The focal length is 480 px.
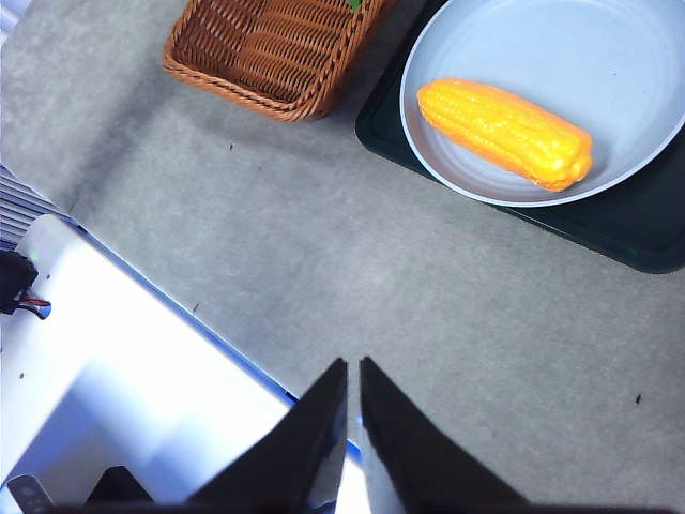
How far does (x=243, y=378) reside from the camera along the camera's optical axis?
15.22 inches

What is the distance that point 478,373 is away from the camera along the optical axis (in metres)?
0.33

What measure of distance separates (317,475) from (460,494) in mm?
23

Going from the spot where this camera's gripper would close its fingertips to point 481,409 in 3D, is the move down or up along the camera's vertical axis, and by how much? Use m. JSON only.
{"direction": "down", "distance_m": 0.072}

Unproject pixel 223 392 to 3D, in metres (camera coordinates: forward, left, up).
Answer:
(0.390, 0.103, -0.111)

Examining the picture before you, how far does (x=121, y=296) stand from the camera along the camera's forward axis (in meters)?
0.46

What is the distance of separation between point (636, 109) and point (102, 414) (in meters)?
0.49

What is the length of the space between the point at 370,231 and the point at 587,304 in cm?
16.4

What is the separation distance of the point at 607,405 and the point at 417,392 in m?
0.12

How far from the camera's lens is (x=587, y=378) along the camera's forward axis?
301 mm

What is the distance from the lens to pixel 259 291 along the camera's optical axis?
0.41 metres

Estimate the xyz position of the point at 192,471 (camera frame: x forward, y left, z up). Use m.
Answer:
(0.381, 0.125, -0.170)

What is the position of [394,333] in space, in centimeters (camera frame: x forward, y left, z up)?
(35.7, -3.2, -5.8)

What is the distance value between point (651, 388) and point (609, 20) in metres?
0.26

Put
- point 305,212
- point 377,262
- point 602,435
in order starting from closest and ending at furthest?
point 602,435
point 377,262
point 305,212

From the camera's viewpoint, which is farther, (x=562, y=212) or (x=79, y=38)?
(x=79, y=38)

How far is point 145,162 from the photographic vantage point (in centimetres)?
51.5

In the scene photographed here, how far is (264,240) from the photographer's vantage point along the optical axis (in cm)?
42.6

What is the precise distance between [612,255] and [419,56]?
20.5cm

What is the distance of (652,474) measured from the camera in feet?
0.90

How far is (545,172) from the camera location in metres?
0.30

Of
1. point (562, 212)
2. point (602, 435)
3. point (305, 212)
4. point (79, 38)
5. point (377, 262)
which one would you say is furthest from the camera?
point (79, 38)

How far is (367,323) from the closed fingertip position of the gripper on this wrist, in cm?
24.5

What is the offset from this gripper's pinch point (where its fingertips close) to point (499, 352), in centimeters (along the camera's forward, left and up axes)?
(20.2, -9.9, -3.6)

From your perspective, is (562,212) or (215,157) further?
(215,157)

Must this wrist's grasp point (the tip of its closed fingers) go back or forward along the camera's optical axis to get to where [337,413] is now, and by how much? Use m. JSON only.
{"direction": "back", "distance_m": 0.029}
